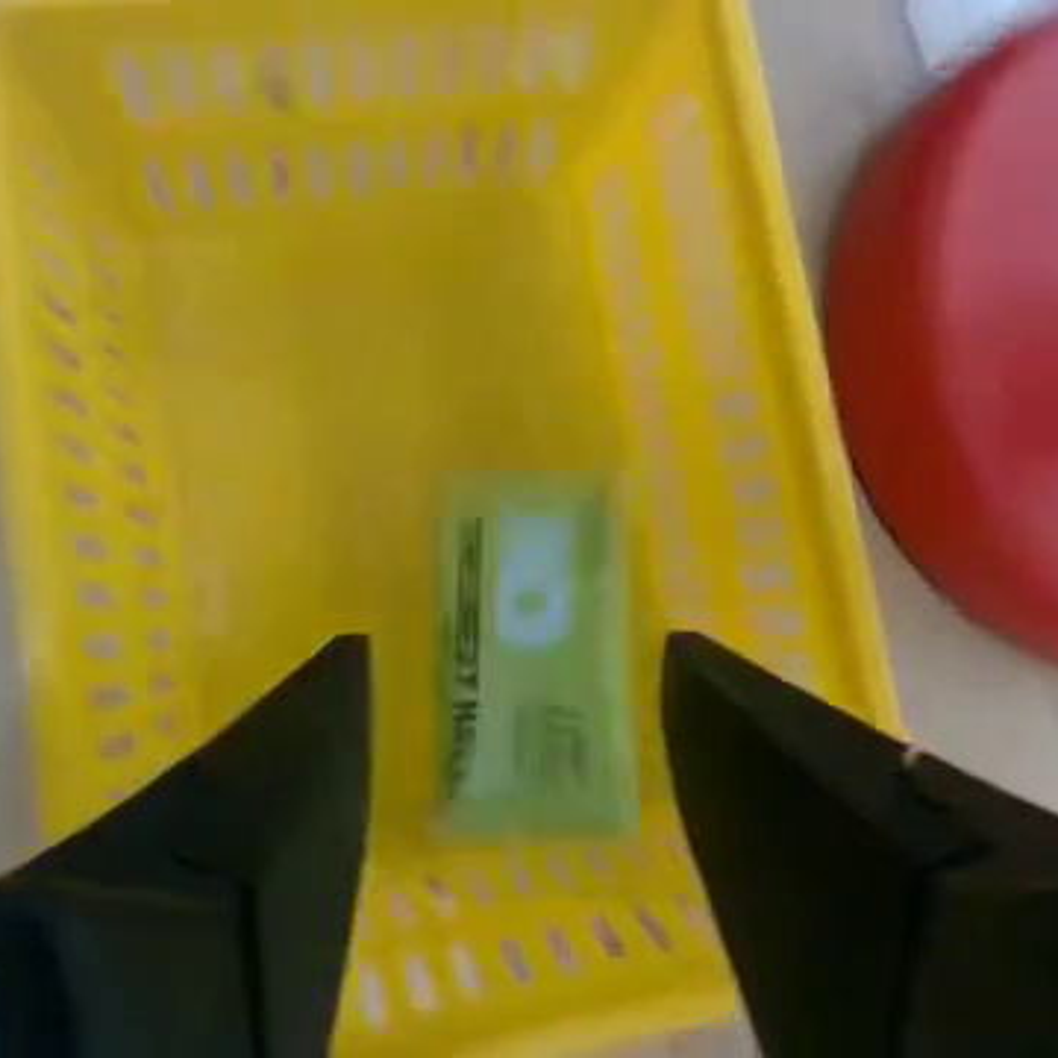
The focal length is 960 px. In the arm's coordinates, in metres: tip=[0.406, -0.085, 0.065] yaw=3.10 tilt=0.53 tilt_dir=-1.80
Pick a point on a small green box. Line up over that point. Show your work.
Small green box: pixel (533, 653)
Spot straight below the gripper: (476, 686)
Error right in the image ≈ 0.010 m
Error up in the image ≈ 0.005 m
Image right, in the arm's axes = (cos(yaw), sin(yaw)) = (cos(3.10), sin(3.10)) = (-0.999, 0.042)
Image up, in the arm's axes = (-sin(yaw), cos(yaw)) = (-0.042, -0.999)
Move = error right · image right + error up · image up = 0.010 · (-0.999, 0.042) + 0.005 · (-0.042, -0.999) = (-0.010, -0.005) m
Goal = tip + move = (0.406, -0.085) + (-0.010, -0.005) = (0.396, -0.090) m
Distance to move = √((-0.010)² + (-0.005)²) = 0.011 m
Lined up to begin with (within 0.02 m)? 0.011 < 0.02, so yes
